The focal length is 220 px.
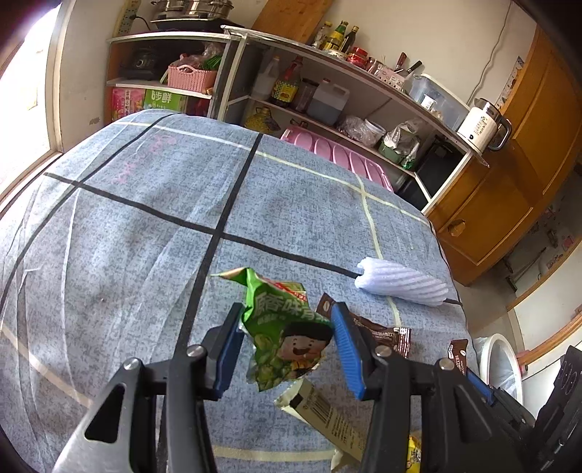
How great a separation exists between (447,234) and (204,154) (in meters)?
1.33

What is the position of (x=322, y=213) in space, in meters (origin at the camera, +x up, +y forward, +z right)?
(0.041, 0.244, 0.038)

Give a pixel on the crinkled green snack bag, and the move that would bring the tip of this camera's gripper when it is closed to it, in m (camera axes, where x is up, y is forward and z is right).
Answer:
[283,331], offset (-0.004, -0.028, -0.002)

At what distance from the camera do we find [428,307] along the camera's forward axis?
0.21 meters

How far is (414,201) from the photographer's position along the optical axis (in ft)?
3.46

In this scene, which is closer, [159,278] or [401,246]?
[159,278]

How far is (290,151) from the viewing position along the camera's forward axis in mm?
309

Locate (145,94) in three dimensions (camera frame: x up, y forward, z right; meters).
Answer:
(0.738, 0.702, -0.675)

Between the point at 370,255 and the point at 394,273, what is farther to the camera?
the point at 370,255

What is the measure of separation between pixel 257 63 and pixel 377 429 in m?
1.20

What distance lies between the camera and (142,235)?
14.6cm

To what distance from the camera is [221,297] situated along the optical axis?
0.14 m

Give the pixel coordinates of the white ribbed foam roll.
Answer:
[400,285]

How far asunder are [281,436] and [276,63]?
3.911 ft

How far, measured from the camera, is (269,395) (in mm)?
114

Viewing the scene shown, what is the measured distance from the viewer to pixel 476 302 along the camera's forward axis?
49.79 inches

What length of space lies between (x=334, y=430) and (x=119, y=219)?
0.696ft

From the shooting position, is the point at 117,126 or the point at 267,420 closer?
the point at 267,420

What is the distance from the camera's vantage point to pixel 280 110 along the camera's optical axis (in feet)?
3.28
